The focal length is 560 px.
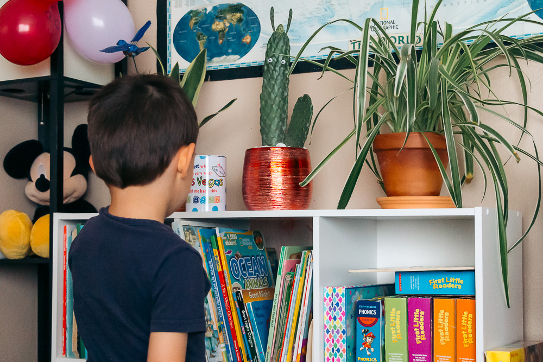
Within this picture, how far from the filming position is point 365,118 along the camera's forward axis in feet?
3.89

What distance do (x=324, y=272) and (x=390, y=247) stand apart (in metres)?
0.33

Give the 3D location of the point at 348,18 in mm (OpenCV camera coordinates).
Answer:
(221, -465, 1590)

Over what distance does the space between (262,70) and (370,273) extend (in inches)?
27.0

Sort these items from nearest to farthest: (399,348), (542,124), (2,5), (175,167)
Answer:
1. (175,167)
2. (399,348)
3. (542,124)
4. (2,5)

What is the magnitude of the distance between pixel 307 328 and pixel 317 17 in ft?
2.95

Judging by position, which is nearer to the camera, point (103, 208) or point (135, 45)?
point (103, 208)

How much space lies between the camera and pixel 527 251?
54.4 inches

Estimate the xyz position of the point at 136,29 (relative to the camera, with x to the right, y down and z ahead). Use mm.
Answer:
(-457, -515, 1884)

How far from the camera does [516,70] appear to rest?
1426 millimetres

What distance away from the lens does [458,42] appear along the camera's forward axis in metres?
1.20

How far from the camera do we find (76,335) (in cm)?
152

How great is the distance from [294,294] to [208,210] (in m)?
0.33

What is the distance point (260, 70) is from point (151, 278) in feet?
3.47

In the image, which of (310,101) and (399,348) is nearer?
(399,348)

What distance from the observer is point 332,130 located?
162 cm

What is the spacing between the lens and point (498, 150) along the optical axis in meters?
1.43

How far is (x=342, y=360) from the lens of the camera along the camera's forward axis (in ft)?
3.92

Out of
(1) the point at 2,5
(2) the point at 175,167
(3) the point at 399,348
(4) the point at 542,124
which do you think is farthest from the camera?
(1) the point at 2,5

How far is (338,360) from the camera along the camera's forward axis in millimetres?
1199

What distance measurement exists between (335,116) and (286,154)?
31 centimetres

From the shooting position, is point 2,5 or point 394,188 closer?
point 394,188

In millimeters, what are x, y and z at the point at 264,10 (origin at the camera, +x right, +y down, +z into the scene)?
(-21, -522, 1699)
